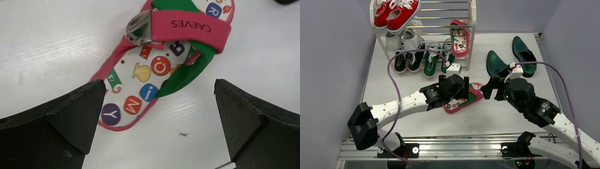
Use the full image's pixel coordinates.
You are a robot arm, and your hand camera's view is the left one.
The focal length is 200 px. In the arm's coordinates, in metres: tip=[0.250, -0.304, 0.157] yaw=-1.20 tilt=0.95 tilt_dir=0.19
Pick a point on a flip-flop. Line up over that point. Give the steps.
Flip-flop: pixel (191, 26)
Where the gripper would land: (141, 76)
Error right in the image ≈ 0.050 m
Error up in the image ≈ 0.057 m
Image right, in the arm's axes = (cos(yaw), sin(yaw)) = (cos(-1.20), sin(-1.20)) = (0.362, -0.932)
Image up, in the arm's axes = (-sin(yaw), cos(yaw)) = (0.932, 0.362)
Move = error right × image right + error up × image up = 0.050 × (0.362, -0.932) + 0.057 × (0.932, 0.362) = (0.071, -0.026) m
Goal = tip + move = (0.250, -0.304) + (0.071, -0.026) = (0.321, -0.330) m
Length of the move = √(0.071² + (-0.026)²) = 0.076 m
Already lined up (within 0.02 m)? 0.076 ≥ 0.02, so no
